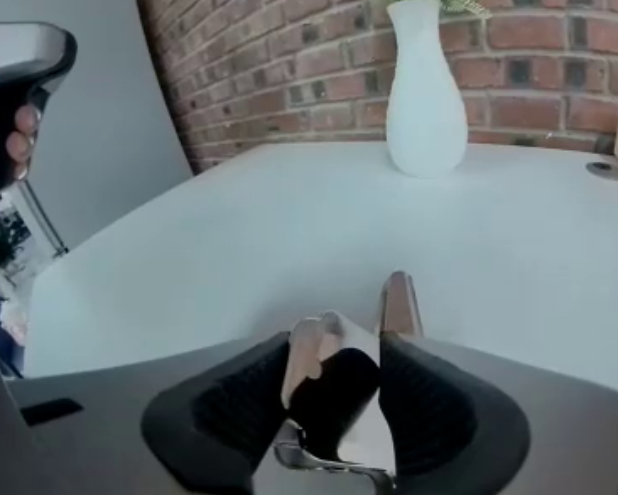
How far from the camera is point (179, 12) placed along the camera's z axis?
54.6 centimetres

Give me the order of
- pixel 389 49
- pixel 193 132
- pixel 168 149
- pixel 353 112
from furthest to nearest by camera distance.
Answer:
pixel 193 132 → pixel 168 149 → pixel 353 112 → pixel 389 49

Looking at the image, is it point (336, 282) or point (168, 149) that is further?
point (168, 149)

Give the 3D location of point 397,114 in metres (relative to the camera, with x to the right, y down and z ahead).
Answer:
(0.107, -0.160, 0.270)

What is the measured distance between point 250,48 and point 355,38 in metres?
0.289

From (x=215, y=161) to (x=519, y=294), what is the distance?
3.223ft

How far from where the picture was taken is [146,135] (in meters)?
0.742

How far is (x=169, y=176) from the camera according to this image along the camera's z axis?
0.850m

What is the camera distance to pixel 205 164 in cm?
97.5

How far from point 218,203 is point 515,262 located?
0.405 metres

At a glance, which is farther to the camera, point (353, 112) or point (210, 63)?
point (210, 63)

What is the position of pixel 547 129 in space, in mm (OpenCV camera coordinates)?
(364, -168, 265)

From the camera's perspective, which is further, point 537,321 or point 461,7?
point 461,7

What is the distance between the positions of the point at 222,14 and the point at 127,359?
0.738 meters

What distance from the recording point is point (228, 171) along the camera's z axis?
0.544 metres

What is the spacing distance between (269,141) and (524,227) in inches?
24.85

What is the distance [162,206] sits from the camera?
0.472m

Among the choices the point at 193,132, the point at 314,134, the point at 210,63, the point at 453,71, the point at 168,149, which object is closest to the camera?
the point at 453,71

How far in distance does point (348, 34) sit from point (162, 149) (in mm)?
735

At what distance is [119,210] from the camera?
0.756m

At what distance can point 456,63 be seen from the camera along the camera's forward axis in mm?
291

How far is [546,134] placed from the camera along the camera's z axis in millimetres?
271

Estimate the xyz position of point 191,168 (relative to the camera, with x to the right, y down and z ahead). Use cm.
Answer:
(-53.7, -34.5, 107.3)
